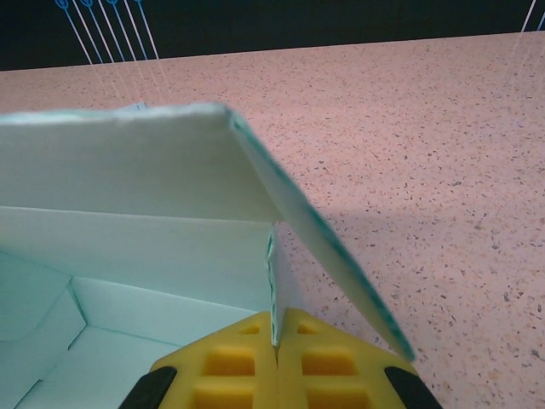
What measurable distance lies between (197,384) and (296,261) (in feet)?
0.555

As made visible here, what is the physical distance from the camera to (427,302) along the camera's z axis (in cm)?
19.5

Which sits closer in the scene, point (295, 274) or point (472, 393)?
point (472, 393)

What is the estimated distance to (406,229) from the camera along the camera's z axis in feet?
0.764

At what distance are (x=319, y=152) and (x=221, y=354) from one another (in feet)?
0.821

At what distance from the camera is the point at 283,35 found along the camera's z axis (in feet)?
1.506

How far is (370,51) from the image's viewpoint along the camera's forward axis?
0.436 m

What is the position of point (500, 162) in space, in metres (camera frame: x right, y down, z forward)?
(0.184, -0.037, 0.268)

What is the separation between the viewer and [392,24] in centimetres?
43.5

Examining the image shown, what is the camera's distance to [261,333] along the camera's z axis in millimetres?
79

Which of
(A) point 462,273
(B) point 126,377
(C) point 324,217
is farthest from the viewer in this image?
(C) point 324,217

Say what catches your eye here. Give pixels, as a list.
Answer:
- thin upright side wall [273, 273]

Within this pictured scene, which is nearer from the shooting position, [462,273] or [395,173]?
[462,273]

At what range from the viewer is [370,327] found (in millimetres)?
189

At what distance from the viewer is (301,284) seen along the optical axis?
212 mm

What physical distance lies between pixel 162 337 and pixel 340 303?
4.15 inches

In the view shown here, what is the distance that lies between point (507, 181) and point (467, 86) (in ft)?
0.490

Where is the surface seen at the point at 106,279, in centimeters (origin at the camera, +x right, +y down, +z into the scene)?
(-8.7, 3.7, 17.2)
